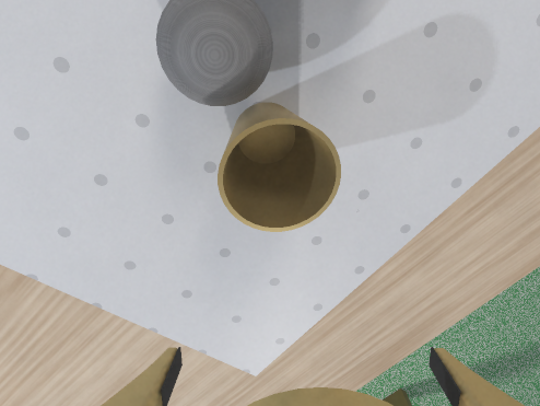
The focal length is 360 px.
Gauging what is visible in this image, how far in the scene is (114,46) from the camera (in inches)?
9.24

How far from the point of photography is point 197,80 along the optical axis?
191 millimetres

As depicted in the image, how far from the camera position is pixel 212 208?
0.301 meters

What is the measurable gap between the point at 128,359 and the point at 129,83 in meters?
0.280

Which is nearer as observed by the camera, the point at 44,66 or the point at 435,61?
the point at 44,66

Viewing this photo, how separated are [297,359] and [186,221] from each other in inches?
8.48

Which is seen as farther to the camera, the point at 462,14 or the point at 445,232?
the point at 445,232

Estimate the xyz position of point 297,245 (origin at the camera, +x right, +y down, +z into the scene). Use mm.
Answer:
(25, 39, 329)

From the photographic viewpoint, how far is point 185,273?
0.330 meters

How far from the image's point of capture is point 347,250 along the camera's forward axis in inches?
13.31

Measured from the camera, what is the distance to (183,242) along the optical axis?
0.313 meters

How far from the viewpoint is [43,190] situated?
10.90 inches

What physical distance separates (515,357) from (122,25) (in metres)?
2.271

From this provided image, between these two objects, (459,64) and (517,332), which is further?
(517,332)

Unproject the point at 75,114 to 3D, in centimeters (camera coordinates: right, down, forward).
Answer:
(-13.5, -6.2, 25.2)

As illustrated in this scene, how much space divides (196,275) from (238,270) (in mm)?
39

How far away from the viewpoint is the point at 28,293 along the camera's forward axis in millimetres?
322

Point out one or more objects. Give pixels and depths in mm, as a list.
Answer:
- cup (278, 170): 273 mm
- ball (214, 45): 180 mm
